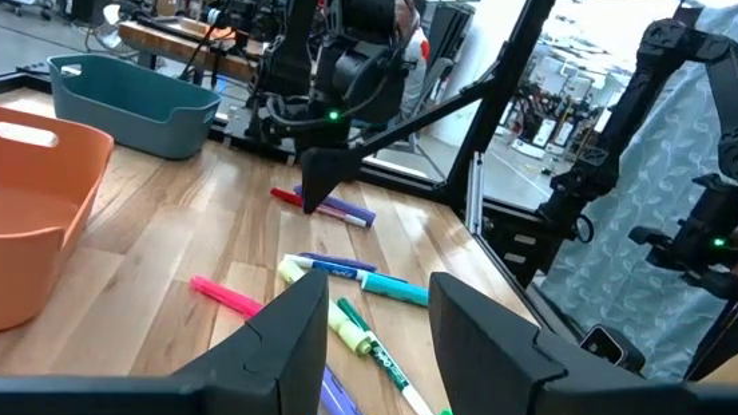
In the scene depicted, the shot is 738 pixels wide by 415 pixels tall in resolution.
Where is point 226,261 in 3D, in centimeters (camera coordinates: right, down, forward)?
(-13.9, 5.3, 41.3)

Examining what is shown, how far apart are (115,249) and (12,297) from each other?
4.96 inches

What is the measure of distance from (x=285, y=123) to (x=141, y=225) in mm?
193

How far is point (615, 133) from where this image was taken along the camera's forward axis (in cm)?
79.7

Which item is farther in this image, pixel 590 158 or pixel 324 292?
pixel 590 158

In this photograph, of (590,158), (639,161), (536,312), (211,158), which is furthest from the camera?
(639,161)

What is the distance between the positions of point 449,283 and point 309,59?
0.634m

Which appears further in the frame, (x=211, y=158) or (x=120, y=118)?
(x=211, y=158)

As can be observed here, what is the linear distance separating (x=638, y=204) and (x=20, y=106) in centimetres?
261.4

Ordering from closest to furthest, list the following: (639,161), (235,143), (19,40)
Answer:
(235,143), (639,161), (19,40)

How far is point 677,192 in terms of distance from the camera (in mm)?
2133

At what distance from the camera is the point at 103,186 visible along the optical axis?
46.2 cm

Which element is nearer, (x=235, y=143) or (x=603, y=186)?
(x=235, y=143)

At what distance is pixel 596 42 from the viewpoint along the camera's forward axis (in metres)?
3.971

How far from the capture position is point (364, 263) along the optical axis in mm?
494

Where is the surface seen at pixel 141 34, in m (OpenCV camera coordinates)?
(-0.893, -0.677, 1.659)

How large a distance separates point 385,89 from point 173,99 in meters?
0.400

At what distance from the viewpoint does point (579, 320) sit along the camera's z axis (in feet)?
8.088

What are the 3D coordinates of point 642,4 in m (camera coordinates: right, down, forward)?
(2.169, -1.608, 3.563)

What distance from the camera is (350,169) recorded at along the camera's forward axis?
19.61 inches

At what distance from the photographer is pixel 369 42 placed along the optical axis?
476 mm

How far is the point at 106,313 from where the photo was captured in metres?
0.303

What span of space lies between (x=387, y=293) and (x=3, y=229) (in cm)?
34.9
